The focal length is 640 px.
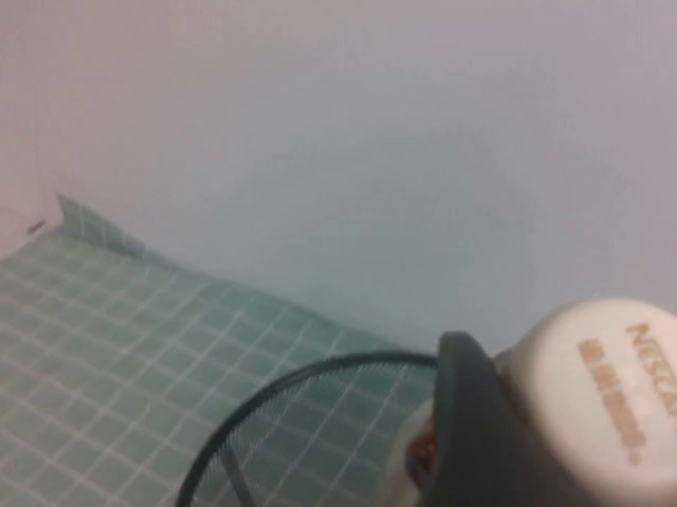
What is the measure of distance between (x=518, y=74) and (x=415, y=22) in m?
0.087

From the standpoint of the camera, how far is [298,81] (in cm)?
57.8

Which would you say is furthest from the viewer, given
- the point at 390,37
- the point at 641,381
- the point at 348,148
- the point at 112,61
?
the point at 112,61

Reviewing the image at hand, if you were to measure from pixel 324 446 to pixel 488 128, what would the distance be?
37.4 cm

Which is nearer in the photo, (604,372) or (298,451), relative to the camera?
(604,372)

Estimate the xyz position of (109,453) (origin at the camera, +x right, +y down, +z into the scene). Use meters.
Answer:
(-0.249, 0.205, 0.710)

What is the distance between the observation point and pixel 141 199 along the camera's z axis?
850 millimetres

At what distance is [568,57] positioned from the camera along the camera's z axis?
432mm

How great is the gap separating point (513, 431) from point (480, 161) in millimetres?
463

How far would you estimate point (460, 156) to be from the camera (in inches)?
21.02

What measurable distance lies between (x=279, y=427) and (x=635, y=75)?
49.1 cm

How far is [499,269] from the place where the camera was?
0.592 metres

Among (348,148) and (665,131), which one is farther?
(348,148)

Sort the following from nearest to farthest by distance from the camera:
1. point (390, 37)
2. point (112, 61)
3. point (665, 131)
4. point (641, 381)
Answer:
point (641, 381) < point (665, 131) < point (390, 37) < point (112, 61)

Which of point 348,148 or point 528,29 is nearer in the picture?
point 528,29

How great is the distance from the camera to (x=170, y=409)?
2.458 feet

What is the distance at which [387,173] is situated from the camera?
0.591m

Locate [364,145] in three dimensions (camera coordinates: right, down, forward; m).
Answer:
(0.026, -0.111, 0.584)

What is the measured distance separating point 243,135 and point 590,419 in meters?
0.601

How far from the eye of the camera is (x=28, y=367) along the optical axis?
32.74 inches

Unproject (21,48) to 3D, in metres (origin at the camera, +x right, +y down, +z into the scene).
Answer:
(-0.374, -0.262, 0.770)

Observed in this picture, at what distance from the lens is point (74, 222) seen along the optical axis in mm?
985

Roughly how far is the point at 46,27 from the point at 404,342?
0.538m
